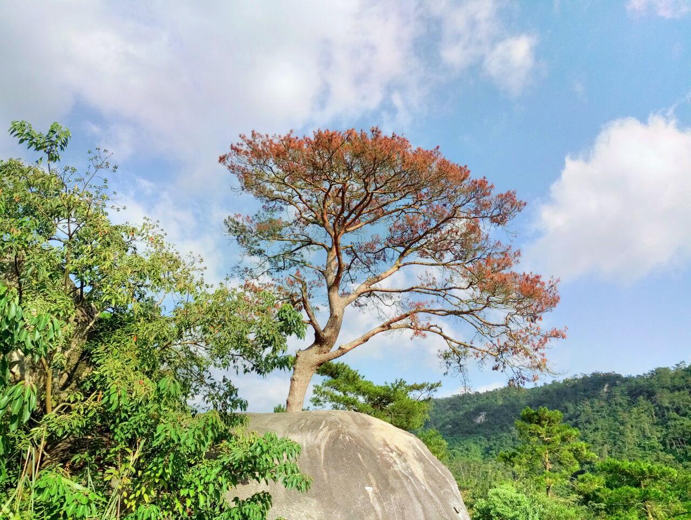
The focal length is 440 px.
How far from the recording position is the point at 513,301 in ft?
32.4

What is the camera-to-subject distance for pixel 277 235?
36.9ft

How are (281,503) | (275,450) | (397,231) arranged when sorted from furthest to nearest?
(397,231) → (281,503) → (275,450)

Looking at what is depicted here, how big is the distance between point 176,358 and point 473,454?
97.4ft

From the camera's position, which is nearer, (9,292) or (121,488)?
(9,292)

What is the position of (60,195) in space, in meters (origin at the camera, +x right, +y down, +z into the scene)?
(-3.65, -0.82, 5.66)

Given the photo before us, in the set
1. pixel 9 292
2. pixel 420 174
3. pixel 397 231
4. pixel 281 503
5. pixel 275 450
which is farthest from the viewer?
pixel 397 231

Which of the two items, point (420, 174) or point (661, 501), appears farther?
point (661, 501)

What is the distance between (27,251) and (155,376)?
200cm

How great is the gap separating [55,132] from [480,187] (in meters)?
8.47

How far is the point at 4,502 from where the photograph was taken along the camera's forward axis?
4215mm

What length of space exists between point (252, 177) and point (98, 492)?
7.28 metres

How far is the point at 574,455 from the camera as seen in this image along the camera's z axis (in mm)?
17156

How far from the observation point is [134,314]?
213 inches

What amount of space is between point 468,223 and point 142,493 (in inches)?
350

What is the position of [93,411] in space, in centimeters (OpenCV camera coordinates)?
(-271, 163, 476)

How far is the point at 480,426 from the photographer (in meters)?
46.4

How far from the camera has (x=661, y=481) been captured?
1414 centimetres

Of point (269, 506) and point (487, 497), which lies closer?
point (269, 506)

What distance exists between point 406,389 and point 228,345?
9869mm

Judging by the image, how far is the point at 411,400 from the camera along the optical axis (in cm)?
1387

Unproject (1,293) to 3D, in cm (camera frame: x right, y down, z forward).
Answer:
(-214, 21, 276)

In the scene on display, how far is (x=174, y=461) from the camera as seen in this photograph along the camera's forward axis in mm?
4609
